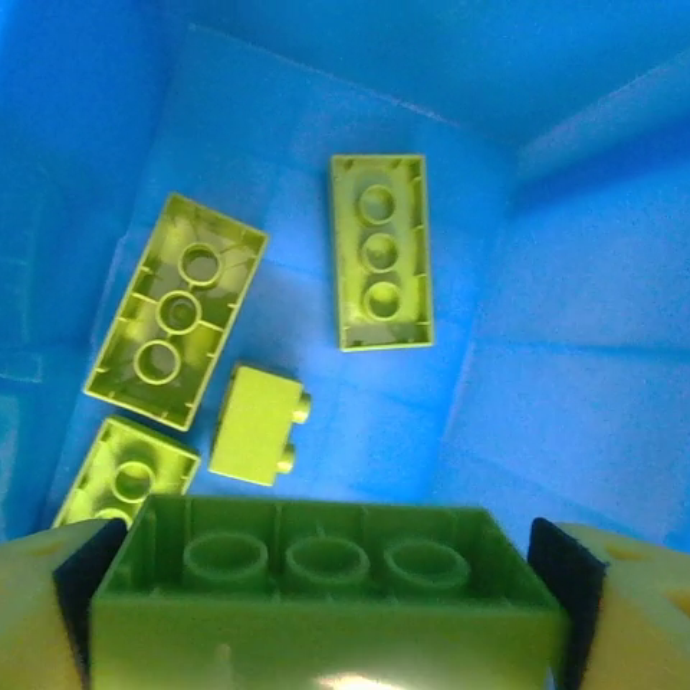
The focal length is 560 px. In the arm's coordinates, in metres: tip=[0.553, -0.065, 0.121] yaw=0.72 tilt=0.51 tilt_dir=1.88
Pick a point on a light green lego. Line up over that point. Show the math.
Light green lego: pixel (322, 592)
Spot straight below the gripper: (329, 549)
Gap right in the image ≈ -0.005 m
Gap up in the image ≈ 0.002 m
Image right, in the arm's axes = (cos(yaw), sin(yaw)) = (cos(0.72), sin(0.72)) = (0.752, 0.659)
Image up, in the arm's axes = (-sin(yaw), cos(yaw)) = (-0.659, 0.752)
Move = gap right · image right + gap up · image up = -0.005 · (0.752, 0.659) + 0.002 · (-0.659, 0.752) = (-0.005, -0.002) m
Target = tip + move = (0.553, -0.065) + (-0.005, -0.002) = (0.548, -0.067) m
Distance to move = √((-0.005)² + (-0.002)²) = 0.005 m
Lined up to begin with (within 0.02 m)? 0.005 < 0.02, so yes
